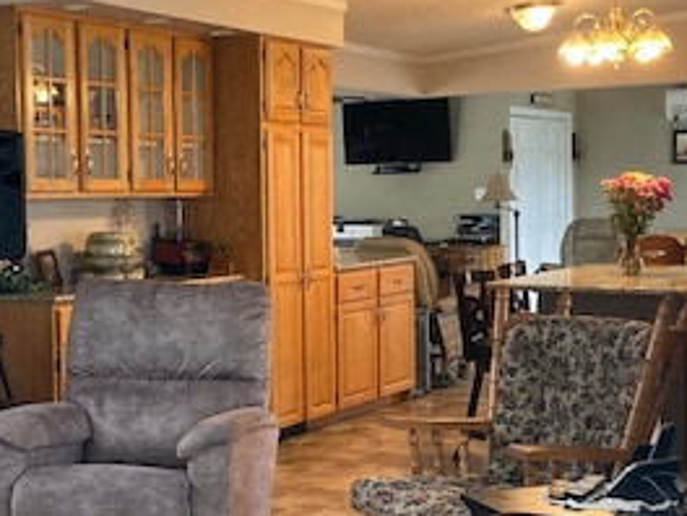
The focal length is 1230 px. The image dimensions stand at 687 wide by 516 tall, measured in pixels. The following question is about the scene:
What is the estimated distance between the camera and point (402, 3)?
6956mm

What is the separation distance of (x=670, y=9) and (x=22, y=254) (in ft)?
15.4

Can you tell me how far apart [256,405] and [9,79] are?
207 centimetres

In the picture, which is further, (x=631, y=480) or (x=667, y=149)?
(x=667, y=149)

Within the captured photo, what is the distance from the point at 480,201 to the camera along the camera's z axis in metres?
11.5

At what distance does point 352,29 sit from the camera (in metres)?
7.95

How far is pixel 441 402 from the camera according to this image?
7.81 meters

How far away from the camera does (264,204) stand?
641 cm

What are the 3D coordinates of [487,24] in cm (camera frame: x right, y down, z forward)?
(92, -150, 801)

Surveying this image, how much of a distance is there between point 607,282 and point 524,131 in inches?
254

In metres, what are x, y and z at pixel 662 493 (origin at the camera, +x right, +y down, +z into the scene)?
(0.79, 0.59, 3.15)

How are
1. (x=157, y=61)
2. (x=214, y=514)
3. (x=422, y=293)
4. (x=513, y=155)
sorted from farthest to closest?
(x=513, y=155) → (x=422, y=293) → (x=157, y=61) → (x=214, y=514)

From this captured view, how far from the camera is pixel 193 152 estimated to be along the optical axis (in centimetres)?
644

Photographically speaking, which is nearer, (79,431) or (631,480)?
(631,480)

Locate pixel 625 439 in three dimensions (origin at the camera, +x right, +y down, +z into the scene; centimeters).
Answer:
(81, 52, 361)

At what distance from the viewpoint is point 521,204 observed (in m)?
11.9

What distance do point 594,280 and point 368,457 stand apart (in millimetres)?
1422

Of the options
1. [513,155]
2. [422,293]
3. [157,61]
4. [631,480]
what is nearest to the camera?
[631,480]

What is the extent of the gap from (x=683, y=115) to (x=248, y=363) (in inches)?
342

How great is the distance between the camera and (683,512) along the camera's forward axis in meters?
3.10

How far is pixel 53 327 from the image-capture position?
525 cm

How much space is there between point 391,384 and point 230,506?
367 centimetres
